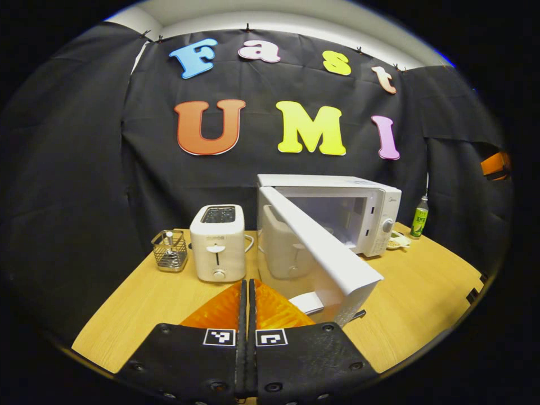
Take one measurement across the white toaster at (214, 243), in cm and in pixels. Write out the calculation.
Actual size ~ 12.0 cm
Edge pixels: (191, 245), (244, 242)
Size in the image = sqrt((244 - 191)**2 + (245 - 242)**2) = 53 px
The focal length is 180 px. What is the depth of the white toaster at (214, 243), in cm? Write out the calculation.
Distance from the camera = focal length * actual size / size in the image = 180 * 12.0 / 53 = 40.8 cm
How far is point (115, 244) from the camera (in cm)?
63.2
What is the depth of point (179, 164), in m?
0.733
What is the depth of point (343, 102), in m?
0.732
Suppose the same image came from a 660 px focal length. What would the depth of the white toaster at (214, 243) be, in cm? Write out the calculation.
Distance from the camera = focal length * actual size / size in the image = 660 * 12.0 / 53 = 149.4 cm
